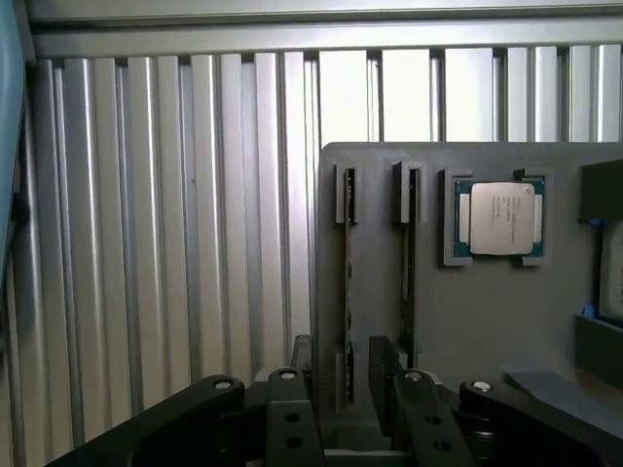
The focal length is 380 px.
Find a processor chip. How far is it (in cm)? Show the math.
Pixel: (502, 206)
Edges: (504, 182), (504, 255)
Size in pixels = 255 - 182 = 73 px
True size ≈ 4.3 cm
Depth = focal length × true size / size in pixels = 380 × 4.3 / 73 = 22.4 cm
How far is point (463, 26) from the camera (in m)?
0.24
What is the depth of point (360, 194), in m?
0.22
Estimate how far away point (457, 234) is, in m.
0.23
